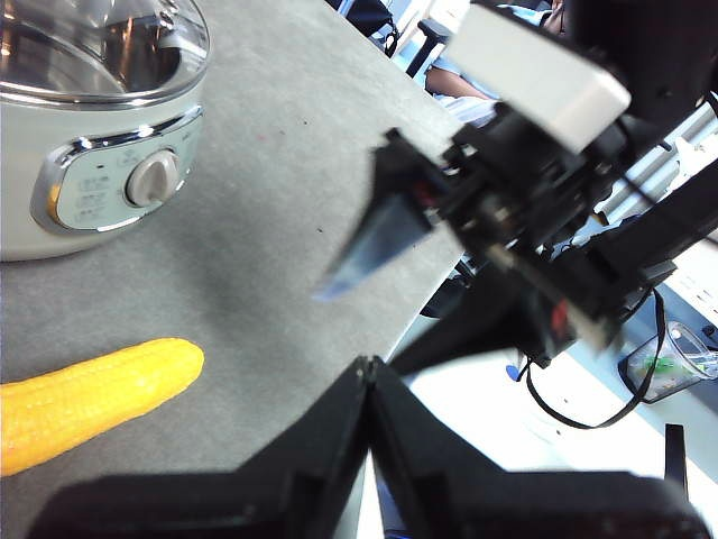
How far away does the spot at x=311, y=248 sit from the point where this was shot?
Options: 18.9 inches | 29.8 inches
18.9 inches
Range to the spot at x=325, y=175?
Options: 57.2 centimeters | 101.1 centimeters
57.2 centimeters
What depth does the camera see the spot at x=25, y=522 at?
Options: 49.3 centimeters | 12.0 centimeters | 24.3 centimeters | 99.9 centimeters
24.3 centimeters
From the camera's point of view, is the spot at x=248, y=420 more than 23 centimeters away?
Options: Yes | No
Yes
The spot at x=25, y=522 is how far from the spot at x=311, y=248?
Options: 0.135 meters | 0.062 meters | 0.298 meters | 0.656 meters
0.298 meters
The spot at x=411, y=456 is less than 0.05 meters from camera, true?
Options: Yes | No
No
